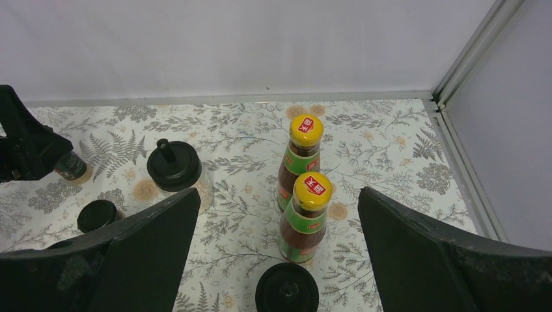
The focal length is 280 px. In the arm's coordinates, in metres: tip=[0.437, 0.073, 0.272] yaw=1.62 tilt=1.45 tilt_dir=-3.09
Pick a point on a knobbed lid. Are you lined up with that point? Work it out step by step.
Knobbed lid: at (286, 292)
Going straight down, the gripper lands at: (276, 263)
Gap right in the picture ≈ 0.010 m
Gap up in the picture ≈ -0.029 m
Picture right, in the arm's axes = (cos(yaw), sin(yaw)) = (cos(1.62), sin(1.62)) = (-0.049, 0.999)
Picture up, in the arm's axes = (-sin(yaw), cos(yaw)) = (-0.999, -0.049)
Move = gap right × picture right + gap up × picture up = 0.010 × (-0.049, 0.999) + (-0.029) × (-0.999, -0.049) = (0.028, 0.011) m
Target = tip + move = (0.437, 0.073) + (0.028, 0.011) = (0.465, 0.084) m
Length of the move = √(0.028² + 0.011²) = 0.030 m
Lined up (within 0.02 m)? 0.030 ≥ 0.02, so no
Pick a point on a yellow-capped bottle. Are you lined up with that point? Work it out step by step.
Yellow-capped bottle: at (301, 156)
Going straight down, the gripper lands at: (276, 263)
Gap right in the picture ≈ 0.026 m
Gap up in the picture ≈ 0.096 m
Picture right, in the arm's axes = (cos(yaw), sin(yaw)) = (cos(1.62), sin(1.62)) = (-0.049, 0.999)
Picture up, in the arm's axes = (-sin(yaw), cos(yaw)) = (-0.999, -0.049)
Move = gap right × picture right + gap up × picture up = 0.026 × (-0.049, 0.999) + 0.096 × (-0.999, -0.049) = (-0.097, 0.021) m
Target = tip + move = (0.437, 0.073) + (-0.097, 0.021) = (0.340, 0.094) m
Length of the move = √((-0.097)² + 0.021²) = 0.099 m
Lined up (within 0.02 m)? 0.099 ≥ 0.02, so no
